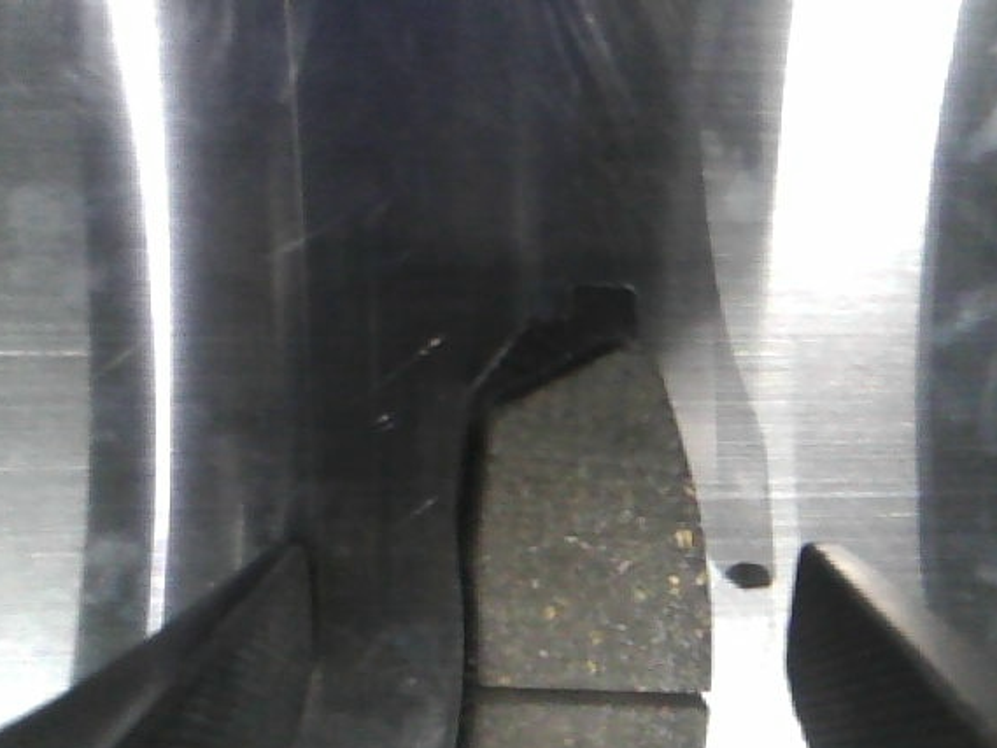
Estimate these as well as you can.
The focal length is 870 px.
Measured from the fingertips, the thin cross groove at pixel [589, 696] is 1.9 centimetres away.
